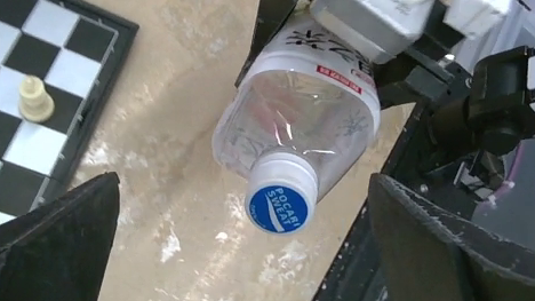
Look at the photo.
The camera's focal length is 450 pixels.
Imagine looking back at the camera from the far side of the scene. Would the white pawn be on your right or left compared to the white bottle cap @ (280, 199)?
=> right
If the arm on the image's left takes whichever of the two is further left, which does it take, the white bottle cap @ (280, 199) or the white pawn?
=> the white pawn
If you moved straight from the lens to each object at the same pace, which trip, to the white bottle cap @ (280, 199) or the white pawn, would be quicker?
=> the white bottle cap
If a background remover erased everything farther away than the nearer of the white pawn and the white bottle cap @ (280, 199), would the white pawn survive?
=> no
